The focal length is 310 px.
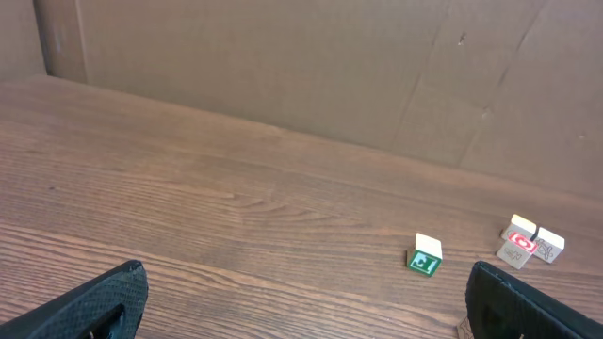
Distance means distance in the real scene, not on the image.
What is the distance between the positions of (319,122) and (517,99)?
1.204ft

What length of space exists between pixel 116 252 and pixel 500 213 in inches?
21.55

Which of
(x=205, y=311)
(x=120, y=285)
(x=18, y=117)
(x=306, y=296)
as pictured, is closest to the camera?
(x=120, y=285)

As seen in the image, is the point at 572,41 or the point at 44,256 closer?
the point at 44,256

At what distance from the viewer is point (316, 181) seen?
468 mm

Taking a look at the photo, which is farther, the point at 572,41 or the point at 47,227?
the point at 572,41

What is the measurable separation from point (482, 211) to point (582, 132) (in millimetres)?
287

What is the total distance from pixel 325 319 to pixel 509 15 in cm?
55.0

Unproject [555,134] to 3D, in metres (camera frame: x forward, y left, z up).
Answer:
(0.580, -0.485, 0.069)

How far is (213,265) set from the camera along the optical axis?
296mm

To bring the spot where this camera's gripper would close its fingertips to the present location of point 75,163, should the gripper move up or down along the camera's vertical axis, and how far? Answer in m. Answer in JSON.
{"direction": "up", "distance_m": 0.042}

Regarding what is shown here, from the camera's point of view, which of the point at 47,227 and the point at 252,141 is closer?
the point at 47,227

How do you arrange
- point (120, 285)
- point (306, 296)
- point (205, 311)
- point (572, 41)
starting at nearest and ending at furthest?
1. point (120, 285)
2. point (205, 311)
3. point (306, 296)
4. point (572, 41)

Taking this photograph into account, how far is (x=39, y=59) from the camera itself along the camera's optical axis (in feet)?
2.047

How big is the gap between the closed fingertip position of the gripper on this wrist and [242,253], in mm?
236

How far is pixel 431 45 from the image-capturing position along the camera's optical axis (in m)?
0.529

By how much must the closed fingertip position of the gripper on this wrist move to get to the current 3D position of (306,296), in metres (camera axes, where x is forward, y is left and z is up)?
(0.193, -0.005, -0.085)

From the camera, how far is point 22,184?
0.337m

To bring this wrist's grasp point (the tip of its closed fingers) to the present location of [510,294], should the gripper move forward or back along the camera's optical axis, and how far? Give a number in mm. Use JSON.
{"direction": "back", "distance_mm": 23}

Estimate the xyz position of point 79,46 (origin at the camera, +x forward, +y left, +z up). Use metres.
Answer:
(0.612, 0.451, 0.250)

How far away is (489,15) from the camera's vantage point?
499 millimetres

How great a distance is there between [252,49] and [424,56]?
0.309 meters

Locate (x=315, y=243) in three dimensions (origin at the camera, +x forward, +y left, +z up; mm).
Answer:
(351, -15, -84)

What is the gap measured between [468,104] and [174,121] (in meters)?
0.542

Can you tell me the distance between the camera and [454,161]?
0.627m

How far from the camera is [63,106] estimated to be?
509 millimetres

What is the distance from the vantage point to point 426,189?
0.519 m
